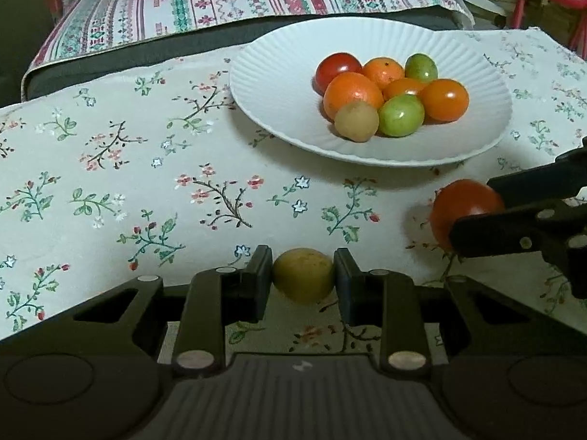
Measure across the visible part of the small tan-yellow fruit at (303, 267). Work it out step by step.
Real size ≈ 2.3 cm
Endpoints: (303, 248), (303, 304)
Apparent size = 304 − 248 = 56 px
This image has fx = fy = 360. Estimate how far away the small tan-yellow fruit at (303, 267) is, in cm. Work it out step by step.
Distance from the camera = focal length × real size / apparent size = 360 × 2.3 / 56 = 14.8 cm
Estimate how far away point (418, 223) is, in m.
0.200
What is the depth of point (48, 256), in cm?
17.6
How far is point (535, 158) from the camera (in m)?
0.247
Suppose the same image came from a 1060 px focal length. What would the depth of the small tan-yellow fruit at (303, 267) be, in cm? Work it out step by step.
Distance from the camera = focal length × real size / apparent size = 1060 × 2.3 / 56 = 43.5 cm
